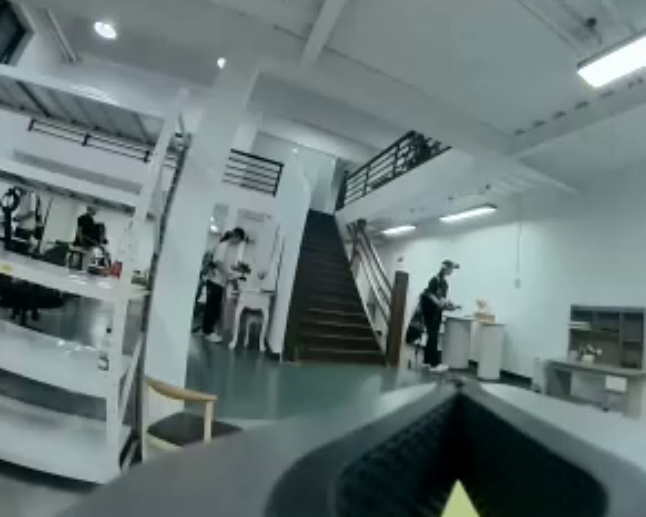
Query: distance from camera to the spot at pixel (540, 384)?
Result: Looks like 277.2 centimeters.
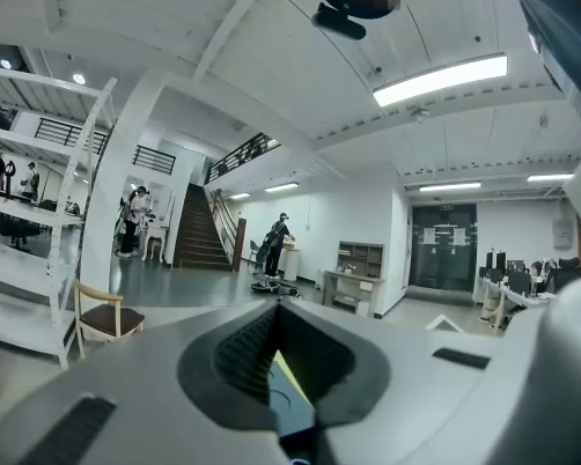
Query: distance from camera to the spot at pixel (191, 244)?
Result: Looks like 328.3 centimeters.
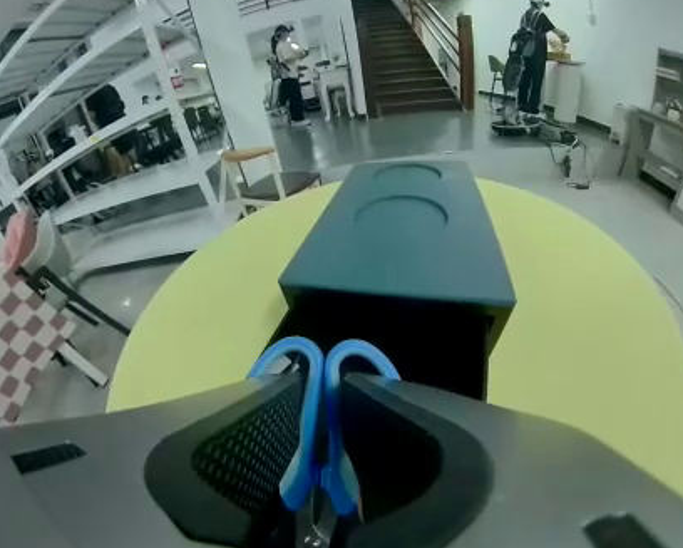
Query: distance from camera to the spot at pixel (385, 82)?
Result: Looks like 275.1 centimeters.
